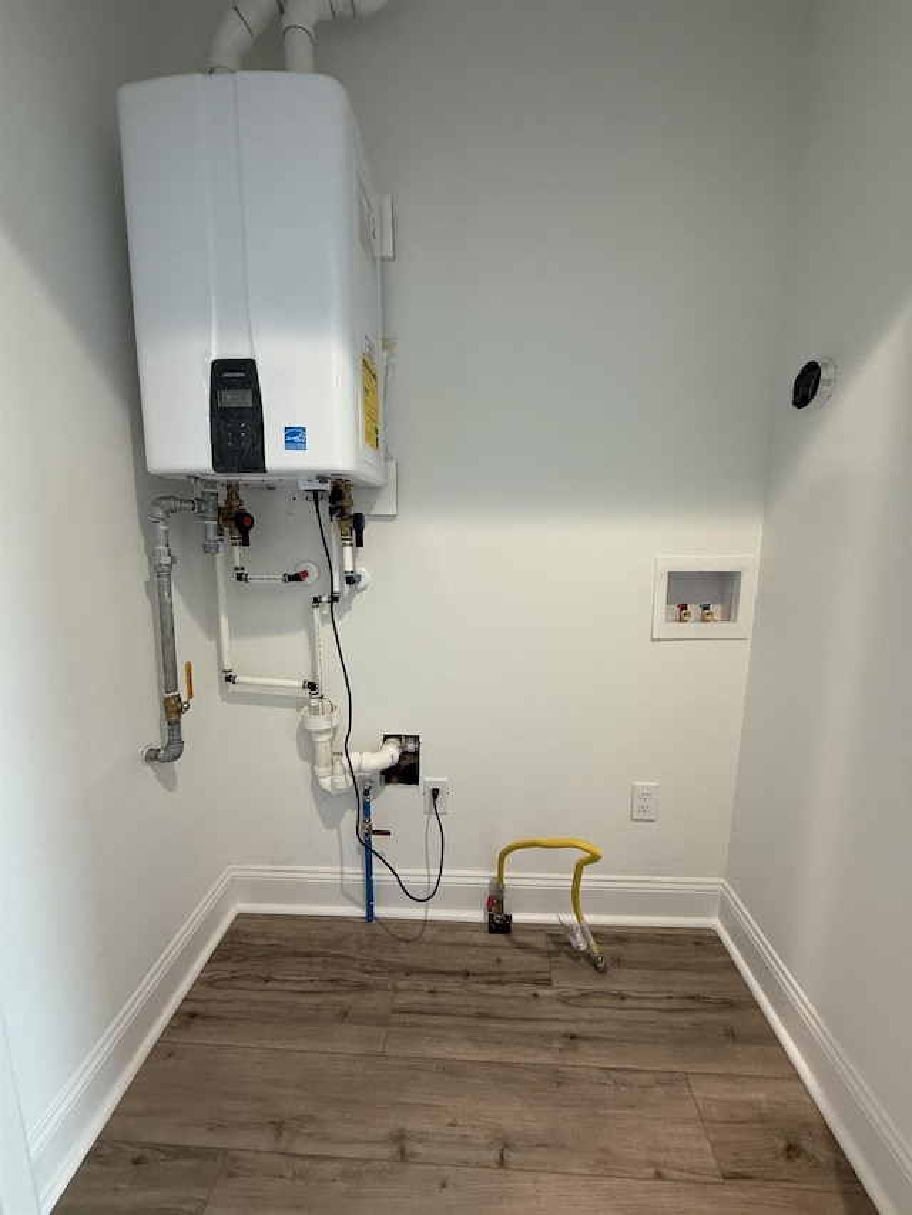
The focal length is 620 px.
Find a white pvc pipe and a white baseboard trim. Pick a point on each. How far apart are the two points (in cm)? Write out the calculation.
White pvc pipe: pixel (223, 614), depth ≈ 136.0 cm
White baseboard trim: pixel (473, 896), depth ≈ 149.0 cm
Difference across the image ≈ 87.6 cm
Depth difference = 149.0 - 136.0 = 13.0 cm
Total distance = sqrt(difference across the image^2 + depth difference^2) = sqrt(87.6^2 + 13.0^2) = 88.6 cm
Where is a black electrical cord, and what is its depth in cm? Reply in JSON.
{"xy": [348, 735], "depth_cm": 143.9}
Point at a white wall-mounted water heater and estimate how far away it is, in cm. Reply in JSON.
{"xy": [255, 279], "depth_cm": 101.5}
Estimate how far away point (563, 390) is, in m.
1.312
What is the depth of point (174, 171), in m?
1.008
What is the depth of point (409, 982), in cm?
131.5
